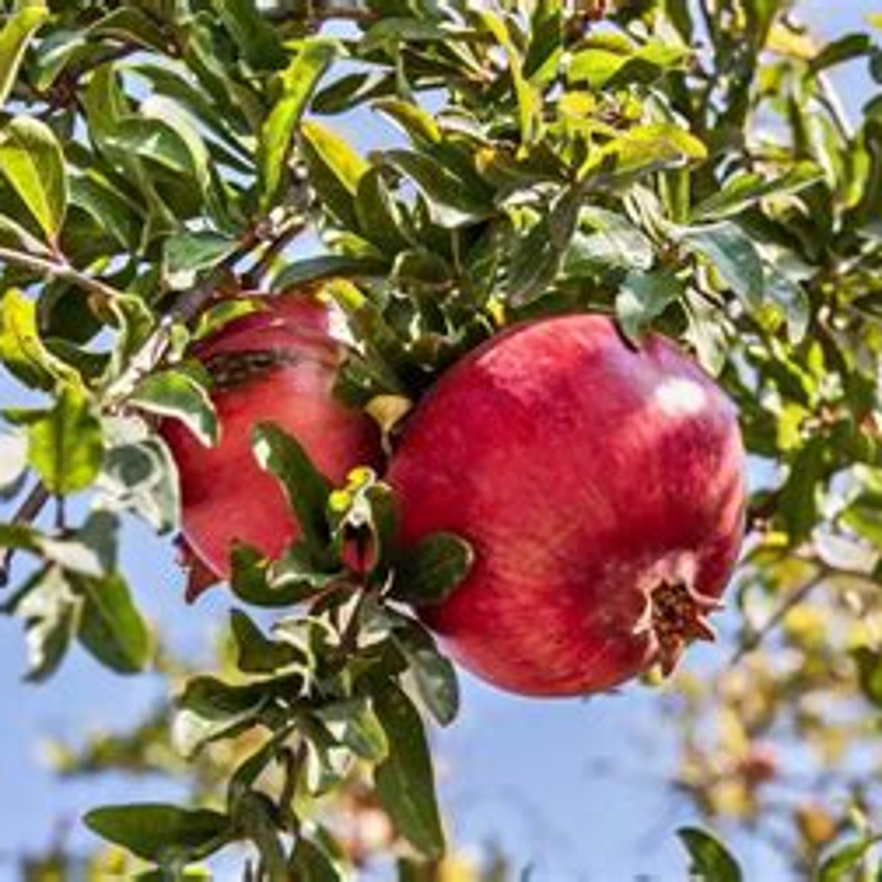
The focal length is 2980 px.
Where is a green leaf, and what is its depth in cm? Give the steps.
Pixel: (288, 113)
Edges: (260, 204), (316, 40)
Span in pixels = √((316 − 260)² + (204 − 40)²) = 173 px
Real span ≈ 4.3 cm
Distance = focal length × real span ÷ span in pixels = 2980 × 4.3 ÷ 173 = 74.1 cm
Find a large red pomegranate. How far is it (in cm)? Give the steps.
Pixel: (575, 502)
Edges: (572, 316), (579, 694)
Span in pixels = √((579 − 572)² + (694 − 316)²) = 378 px
Real span ≈ 9.1 cm
Distance = focal length × real span ÷ span in pixels = 2980 × 9.1 ÷ 378 = 71.7 cm
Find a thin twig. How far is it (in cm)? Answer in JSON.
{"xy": [29, 516], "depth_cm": 65.5}
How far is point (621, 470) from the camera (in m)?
0.71
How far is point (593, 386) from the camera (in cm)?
71.8
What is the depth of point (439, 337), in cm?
75.4
